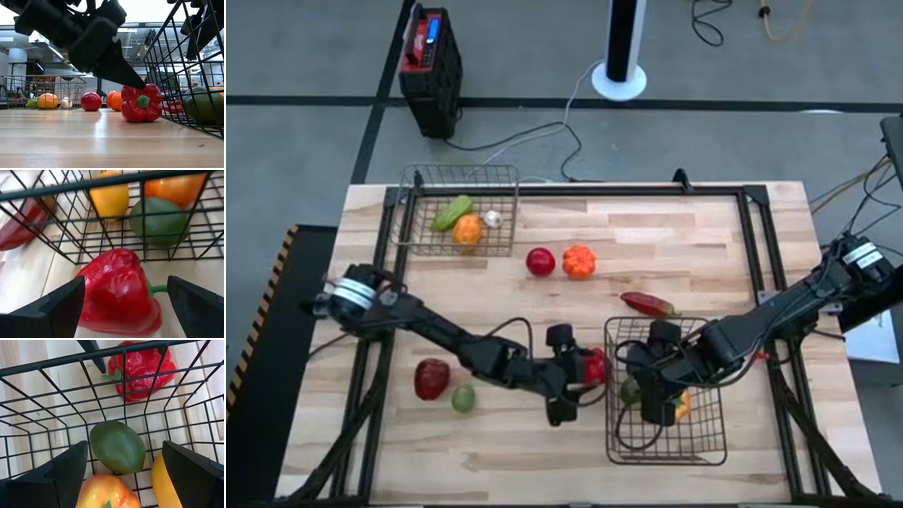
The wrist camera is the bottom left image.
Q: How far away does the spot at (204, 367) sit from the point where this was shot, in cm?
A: about 12.3 centimeters
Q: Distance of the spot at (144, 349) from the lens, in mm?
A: about 96 millimeters
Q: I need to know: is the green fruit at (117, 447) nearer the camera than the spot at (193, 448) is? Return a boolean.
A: true
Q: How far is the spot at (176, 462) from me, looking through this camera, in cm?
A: about 8.7 centimeters
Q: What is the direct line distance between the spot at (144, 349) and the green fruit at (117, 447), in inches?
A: about 4.0 inches
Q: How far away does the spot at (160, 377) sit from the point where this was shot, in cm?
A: about 16.6 centimeters
